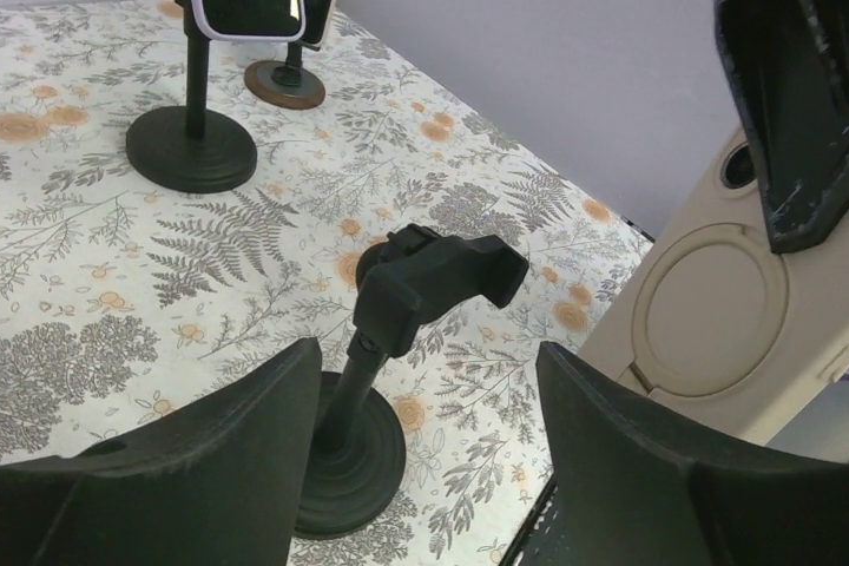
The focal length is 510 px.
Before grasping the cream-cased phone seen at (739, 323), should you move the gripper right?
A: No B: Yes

B

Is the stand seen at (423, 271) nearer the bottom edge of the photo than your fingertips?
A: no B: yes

A

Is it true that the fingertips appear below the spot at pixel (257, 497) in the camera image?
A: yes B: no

B

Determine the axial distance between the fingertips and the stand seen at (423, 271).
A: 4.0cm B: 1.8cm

A

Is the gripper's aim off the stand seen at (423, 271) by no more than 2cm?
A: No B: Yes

B

